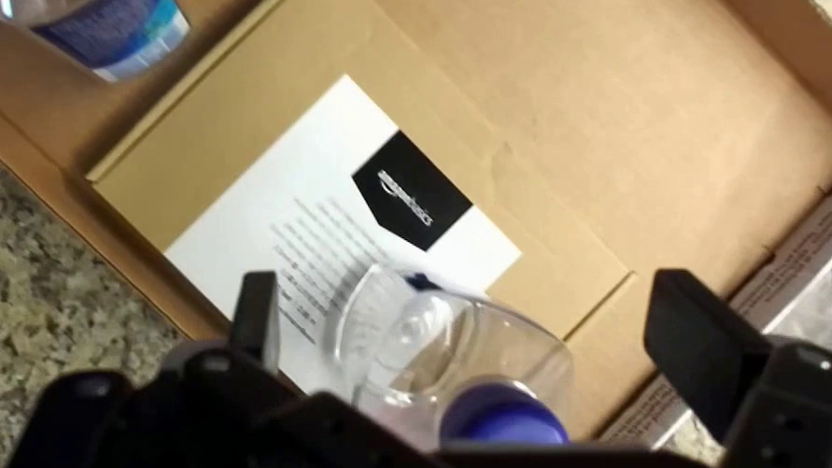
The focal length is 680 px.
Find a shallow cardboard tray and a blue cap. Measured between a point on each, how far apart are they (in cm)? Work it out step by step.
Shallow cardboard tray: pixel (578, 35), depth: about 37.0 cm
Blue cap: pixel (500, 418), depth: about 16.8 cm
Gap in the image plane: about 17.6 cm
Depth gap = 37.0 - 16.8 = 20.2 cm
Distance = sqrt(gap in the image plane^2 + depth gap^2) = sqrt(17.6^2 + 20.2^2) = 26.8 cm
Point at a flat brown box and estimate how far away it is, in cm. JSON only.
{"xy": [261, 108], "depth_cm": 33.6}
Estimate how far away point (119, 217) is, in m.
0.35
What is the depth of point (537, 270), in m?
0.35
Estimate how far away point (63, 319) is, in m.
0.36
